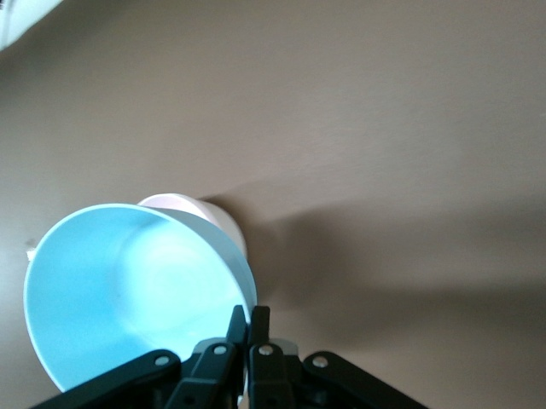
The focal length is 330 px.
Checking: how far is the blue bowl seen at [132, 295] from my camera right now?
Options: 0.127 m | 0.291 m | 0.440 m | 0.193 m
0.193 m
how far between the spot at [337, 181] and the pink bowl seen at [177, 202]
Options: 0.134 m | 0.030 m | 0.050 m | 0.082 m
0.134 m
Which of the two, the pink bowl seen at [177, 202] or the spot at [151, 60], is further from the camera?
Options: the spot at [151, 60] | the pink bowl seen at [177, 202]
the spot at [151, 60]
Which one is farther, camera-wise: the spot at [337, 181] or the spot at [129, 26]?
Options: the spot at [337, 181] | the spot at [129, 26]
the spot at [129, 26]
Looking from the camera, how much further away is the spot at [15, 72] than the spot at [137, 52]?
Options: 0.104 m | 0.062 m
0.104 m
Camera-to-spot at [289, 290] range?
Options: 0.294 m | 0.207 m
0.294 m
